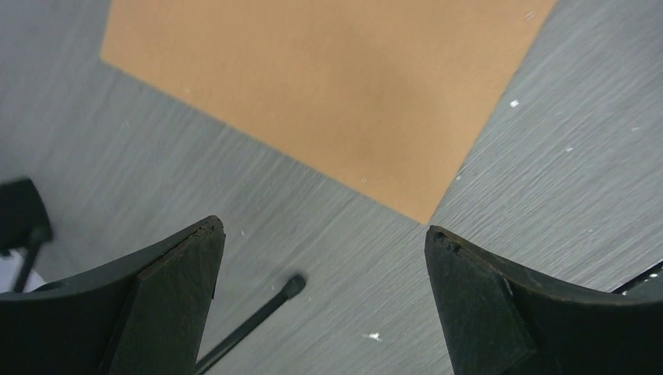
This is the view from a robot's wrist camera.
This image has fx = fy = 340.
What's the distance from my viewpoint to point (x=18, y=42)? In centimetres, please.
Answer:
41 cm.
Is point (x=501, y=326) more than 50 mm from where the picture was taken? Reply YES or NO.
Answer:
YES.
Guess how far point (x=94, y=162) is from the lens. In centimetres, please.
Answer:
42 cm.
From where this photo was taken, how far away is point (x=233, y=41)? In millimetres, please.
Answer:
345 mm.
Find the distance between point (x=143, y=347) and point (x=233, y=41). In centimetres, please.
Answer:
33 cm.
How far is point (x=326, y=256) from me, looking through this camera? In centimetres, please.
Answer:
37 cm.
